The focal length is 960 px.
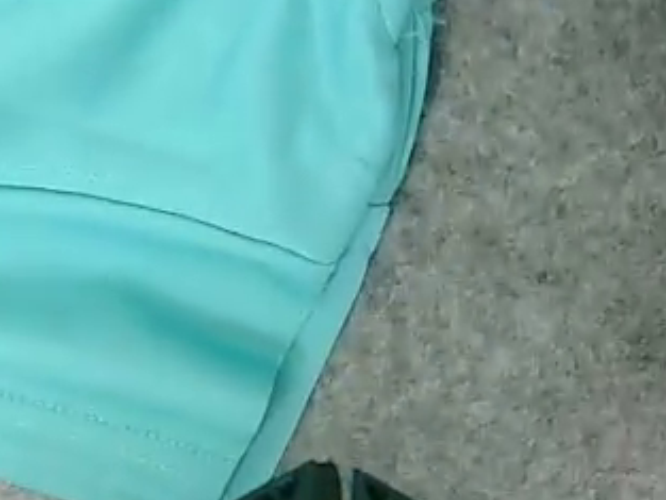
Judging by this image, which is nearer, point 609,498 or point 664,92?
point 664,92

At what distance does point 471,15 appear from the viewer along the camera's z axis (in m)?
0.22

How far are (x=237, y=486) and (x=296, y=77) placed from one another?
104 millimetres

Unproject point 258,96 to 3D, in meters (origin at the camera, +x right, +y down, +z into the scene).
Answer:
(-0.017, -0.035, 0.224)

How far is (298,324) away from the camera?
0.775 feet

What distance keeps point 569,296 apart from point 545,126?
4.2 cm

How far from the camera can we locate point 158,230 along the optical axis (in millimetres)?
232

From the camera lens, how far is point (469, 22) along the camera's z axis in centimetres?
21.8

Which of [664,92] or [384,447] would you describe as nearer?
[664,92]

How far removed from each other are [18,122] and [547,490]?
0.16 metres

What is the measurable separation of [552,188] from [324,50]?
6.2cm

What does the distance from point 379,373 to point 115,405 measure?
0.07 meters

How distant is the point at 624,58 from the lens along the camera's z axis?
0.22m

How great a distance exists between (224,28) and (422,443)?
0.11m

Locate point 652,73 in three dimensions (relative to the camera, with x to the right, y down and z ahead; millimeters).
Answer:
(73, -40, 220)

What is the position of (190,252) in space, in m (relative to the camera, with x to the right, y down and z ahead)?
(-0.034, 0.001, 0.233)

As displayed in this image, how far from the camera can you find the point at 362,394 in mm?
240

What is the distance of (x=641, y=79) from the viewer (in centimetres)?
22.0

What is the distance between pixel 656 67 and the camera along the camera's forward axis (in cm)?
21.9

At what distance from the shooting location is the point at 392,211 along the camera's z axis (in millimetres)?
229
